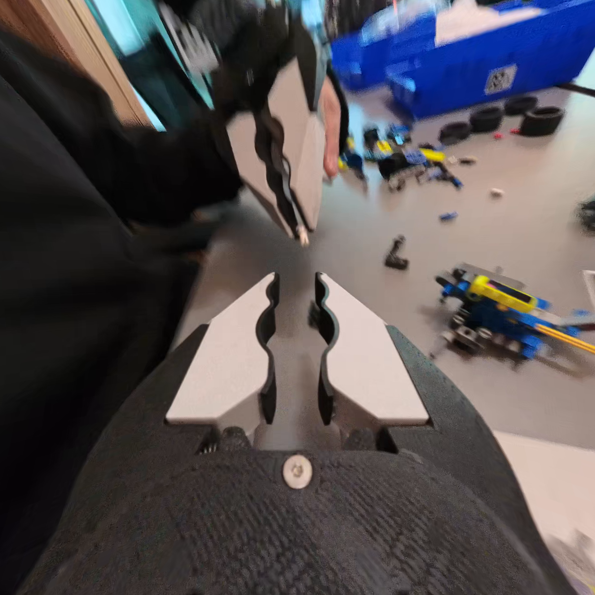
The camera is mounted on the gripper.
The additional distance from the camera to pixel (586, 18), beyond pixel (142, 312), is 5.6 inches.
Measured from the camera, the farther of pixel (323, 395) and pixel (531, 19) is pixel (531, 19).
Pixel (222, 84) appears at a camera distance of 7.1 inches.
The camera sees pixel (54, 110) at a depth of 9.9 inches.
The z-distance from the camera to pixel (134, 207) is 13.5 inches.
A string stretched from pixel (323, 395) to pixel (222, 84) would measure 8.7 inches.
